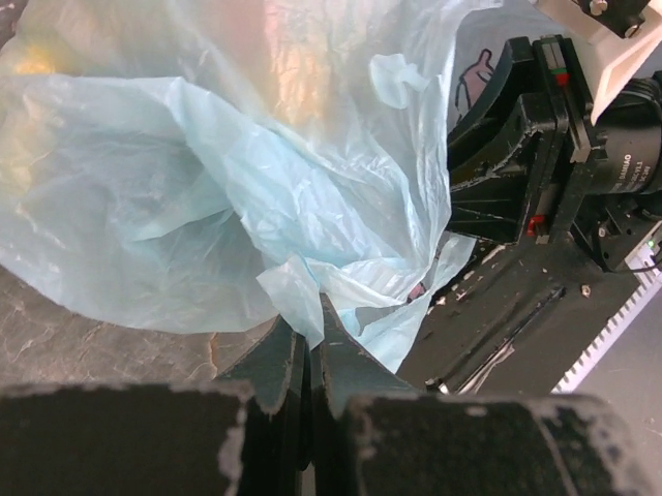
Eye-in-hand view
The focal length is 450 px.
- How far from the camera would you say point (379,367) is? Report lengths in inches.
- 3.4 in
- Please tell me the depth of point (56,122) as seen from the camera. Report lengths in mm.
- 191 mm
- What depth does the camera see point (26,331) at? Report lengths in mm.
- 243 mm
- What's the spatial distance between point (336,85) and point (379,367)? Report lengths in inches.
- 5.2 in
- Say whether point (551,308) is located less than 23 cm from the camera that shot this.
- No
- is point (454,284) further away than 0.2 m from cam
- Yes
